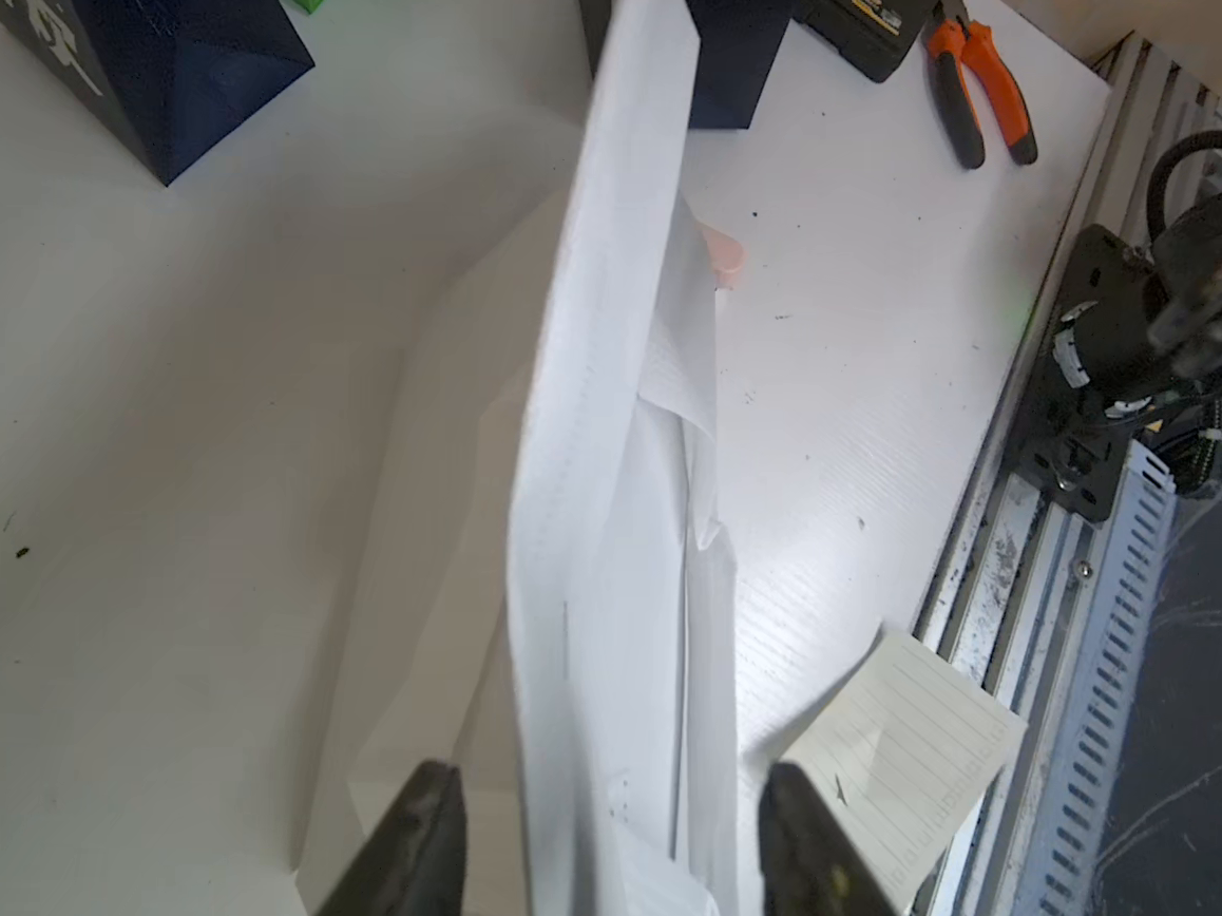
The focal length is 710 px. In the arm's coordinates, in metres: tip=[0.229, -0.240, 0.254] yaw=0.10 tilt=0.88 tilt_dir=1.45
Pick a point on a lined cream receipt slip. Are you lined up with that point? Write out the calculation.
Lined cream receipt slip: at (913, 737)
Spot straight below the gripper: (477, 731)
Error right in the image ≈ 0.218 m
Error up in the image ≈ -0.006 m
Image right, in the arm's axes = (cos(yaw), sin(yaw)) = (cos(0.10), sin(0.10)) = (0.995, 0.100)
Image up, in the arm's axes = (-sin(yaw), cos(yaw)) = (-0.100, 0.995)
Move = error right · image right + error up · image up = 0.218 · (0.995, 0.100) + (-0.006) · (-0.100, 0.995) = (0.218, 0.016) m
Target = tip + move = (0.229, -0.240) + (0.218, 0.016) = (0.447, -0.224) m
Length of the move = √(0.218² + 0.016²) = 0.219 m
Lined up (within 0.02 m)? 0.219 ≥ 0.02, so no
